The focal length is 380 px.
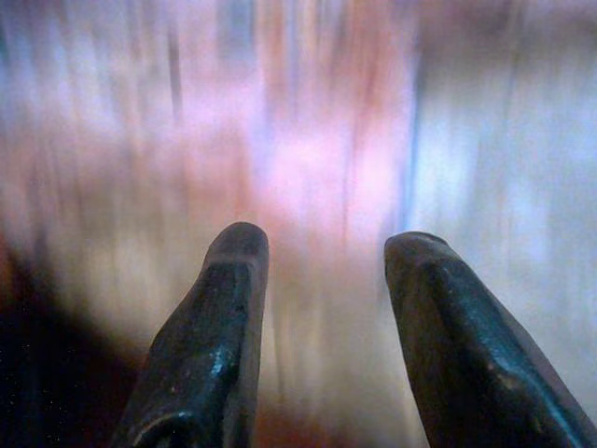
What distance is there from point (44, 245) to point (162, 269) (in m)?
0.107

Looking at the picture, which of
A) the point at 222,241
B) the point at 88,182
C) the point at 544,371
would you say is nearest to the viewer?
the point at 544,371

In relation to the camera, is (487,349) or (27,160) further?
(27,160)

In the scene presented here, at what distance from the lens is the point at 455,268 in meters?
0.071

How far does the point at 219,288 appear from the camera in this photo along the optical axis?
2.61 inches

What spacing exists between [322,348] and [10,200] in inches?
12.04

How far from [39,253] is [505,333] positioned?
387 millimetres

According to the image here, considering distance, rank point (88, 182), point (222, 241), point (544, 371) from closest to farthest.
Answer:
point (544, 371) → point (222, 241) → point (88, 182)

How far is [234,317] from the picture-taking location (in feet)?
0.201

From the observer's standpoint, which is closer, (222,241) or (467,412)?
(467,412)

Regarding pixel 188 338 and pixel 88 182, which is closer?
pixel 188 338

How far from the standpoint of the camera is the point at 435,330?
2.69 inches

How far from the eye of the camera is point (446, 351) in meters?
0.064

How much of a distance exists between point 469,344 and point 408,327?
27 millimetres

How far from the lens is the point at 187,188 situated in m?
0.340

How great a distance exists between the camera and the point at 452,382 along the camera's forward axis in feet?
0.206

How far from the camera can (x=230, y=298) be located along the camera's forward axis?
0.211 ft

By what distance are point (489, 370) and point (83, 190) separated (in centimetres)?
36.5

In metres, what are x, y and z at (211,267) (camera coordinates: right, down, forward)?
(-0.018, 0.008, 0.073)

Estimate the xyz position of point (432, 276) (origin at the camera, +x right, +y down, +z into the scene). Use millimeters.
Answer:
(24, 10, 71)

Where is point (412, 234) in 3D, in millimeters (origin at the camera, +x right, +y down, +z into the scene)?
(28, 3, 97)

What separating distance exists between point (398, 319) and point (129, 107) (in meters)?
0.361

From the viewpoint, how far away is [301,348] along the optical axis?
1.029ft
